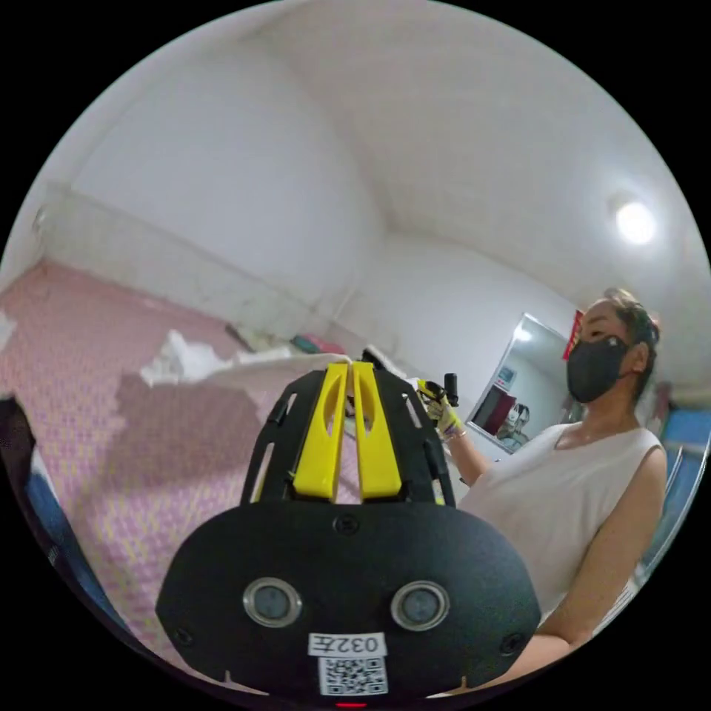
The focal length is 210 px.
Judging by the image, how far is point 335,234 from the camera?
8.547ft

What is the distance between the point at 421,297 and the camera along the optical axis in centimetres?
306.4

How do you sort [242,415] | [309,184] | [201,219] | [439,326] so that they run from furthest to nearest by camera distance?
[439,326] > [309,184] > [201,219] > [242,415]

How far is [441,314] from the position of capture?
2923mm

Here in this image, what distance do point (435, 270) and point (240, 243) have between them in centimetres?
274.5

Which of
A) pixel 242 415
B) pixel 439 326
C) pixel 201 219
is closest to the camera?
pixel 242 415

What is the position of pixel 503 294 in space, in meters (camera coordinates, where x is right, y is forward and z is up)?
(2.120, 2.546, 0.996)

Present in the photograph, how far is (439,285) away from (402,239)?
1132 mm

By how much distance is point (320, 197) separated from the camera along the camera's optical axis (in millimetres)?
2082

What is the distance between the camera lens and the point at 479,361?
263.9 cm

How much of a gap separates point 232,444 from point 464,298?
319.9 centimetres

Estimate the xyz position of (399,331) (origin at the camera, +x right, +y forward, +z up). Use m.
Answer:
(0.617, 3.137, 0.468)

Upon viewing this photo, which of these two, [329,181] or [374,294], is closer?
[329,181]

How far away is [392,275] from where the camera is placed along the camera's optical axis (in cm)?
329.1

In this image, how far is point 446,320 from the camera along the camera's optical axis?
9.444ft

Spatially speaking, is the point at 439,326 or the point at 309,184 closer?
the point at 309,184

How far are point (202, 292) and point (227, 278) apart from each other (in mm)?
297

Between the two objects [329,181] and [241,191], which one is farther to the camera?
[329,181]

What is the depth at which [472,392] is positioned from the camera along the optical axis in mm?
2590

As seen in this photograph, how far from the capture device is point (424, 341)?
9.760 feet

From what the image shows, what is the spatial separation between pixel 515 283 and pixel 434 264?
131.7 centimetres

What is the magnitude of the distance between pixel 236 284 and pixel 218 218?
0.74 meters

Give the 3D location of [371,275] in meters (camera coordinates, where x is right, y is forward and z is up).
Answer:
(0.213, 3.439, 1.492)
